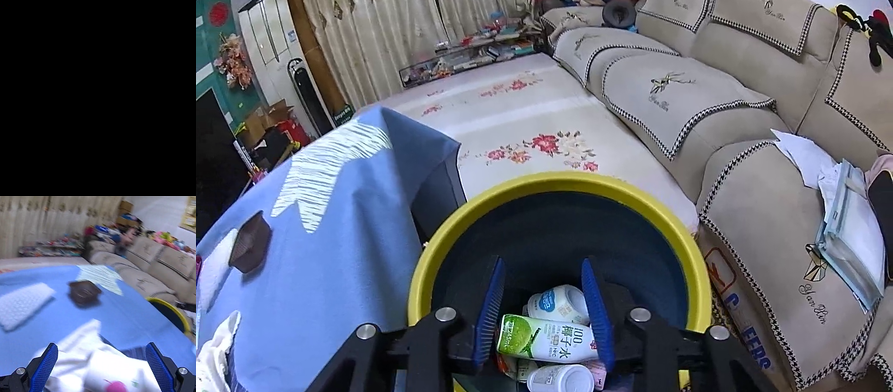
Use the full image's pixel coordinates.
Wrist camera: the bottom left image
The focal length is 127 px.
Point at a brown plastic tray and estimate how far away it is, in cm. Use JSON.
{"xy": [84, 294], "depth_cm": 28.4}
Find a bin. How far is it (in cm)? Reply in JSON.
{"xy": [169, 308], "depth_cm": 54.4}
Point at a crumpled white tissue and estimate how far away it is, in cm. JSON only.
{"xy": [76, 362], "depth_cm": 16.0}
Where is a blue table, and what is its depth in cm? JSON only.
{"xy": [18, 341], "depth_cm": 17.2}
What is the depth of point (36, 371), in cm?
7.0
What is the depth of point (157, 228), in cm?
178.9
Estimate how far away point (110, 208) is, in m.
2.16
